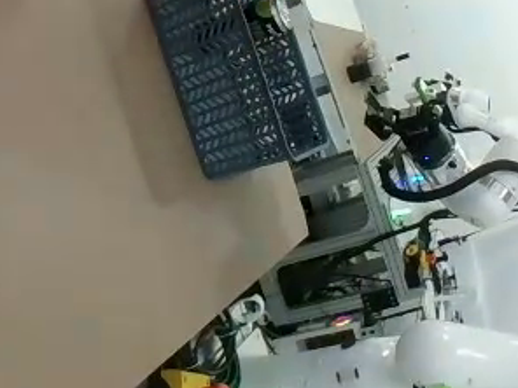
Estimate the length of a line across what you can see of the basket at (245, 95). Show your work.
Physical size ≈ 17.9 cm
Edge pixels: (174, 82), (296, 40)
Apparent size = √((296 - 174)² + (82 - 40)²) = 129 px
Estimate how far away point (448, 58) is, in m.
3.89
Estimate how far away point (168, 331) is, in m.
0.68
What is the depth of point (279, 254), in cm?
101.4
